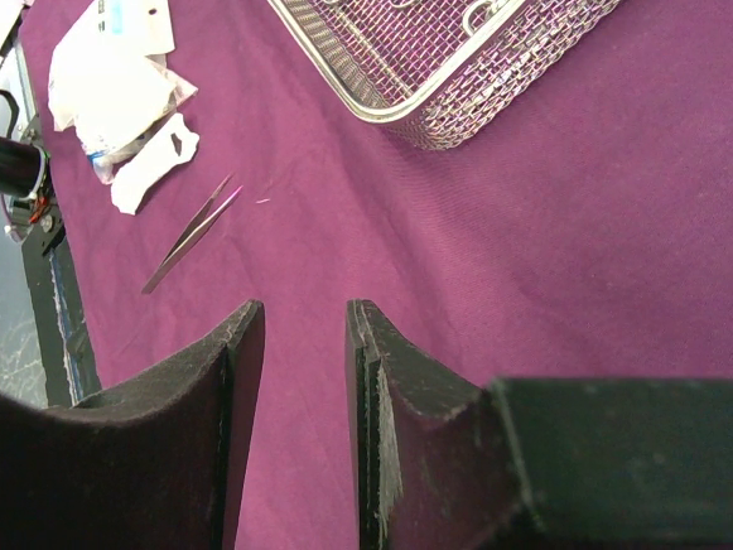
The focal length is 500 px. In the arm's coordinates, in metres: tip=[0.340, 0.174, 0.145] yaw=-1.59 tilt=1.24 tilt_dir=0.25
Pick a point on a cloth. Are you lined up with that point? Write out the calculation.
Cloth: at (558, 246)
Where the gripper would land if lowered vertically: (460, 338)
Gap right in the image ≈ 0.051 m
Gap up in the image ≈ 0.039 m
Image right, in the arm's axes = (cos(yaw), sin(yaw)) = (cos(-1.59), sin(-1.59)) = (-0.019, -1.000)
Image up, in the arm's axes = (-sin(yaw), cos(yaw)) = (1.000, -0.019)
Move = gap right × image right + gap up × image up = 0.051 × (-0.019, -1.000) + 0.039 × (1.000, -0.019) = (0.038, -0.052) m
Target = tip + move = (0.340, 0.174) + (0.038, -0.052) = (0.378, 0.122) m
Distance to move = √(0.038² + (-0.052)²) = 0.064 m
Lined up (within 0.02 m)? 0.064 ≥ 0.02, so no
